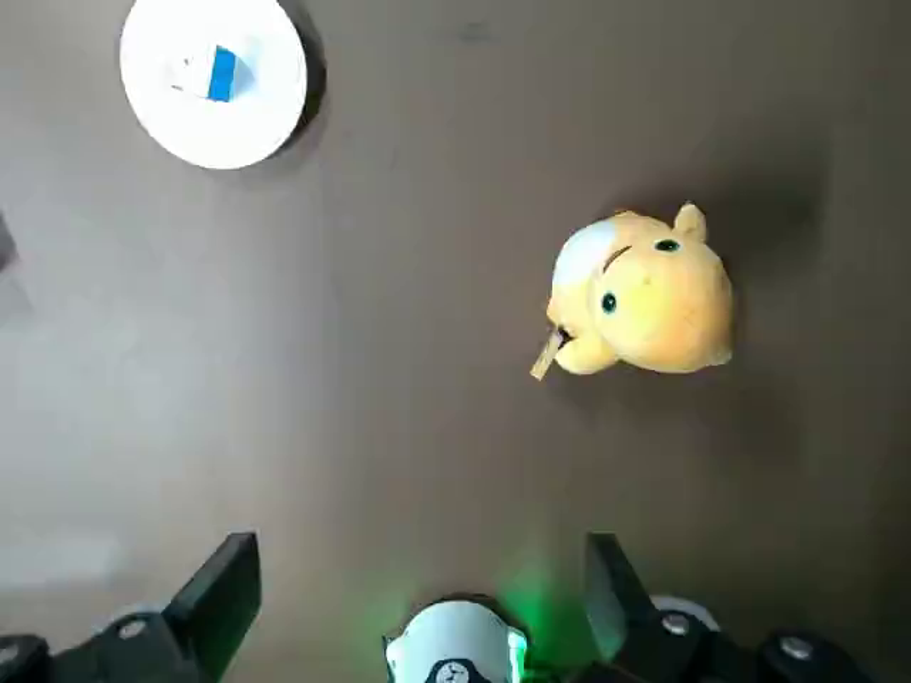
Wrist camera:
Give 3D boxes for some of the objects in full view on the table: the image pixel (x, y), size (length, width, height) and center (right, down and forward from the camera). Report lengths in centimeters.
1. yellow plush toy: [632, 288], [17.5, 11.5, 23.1], [15.4, -4.0, 51.0] cm

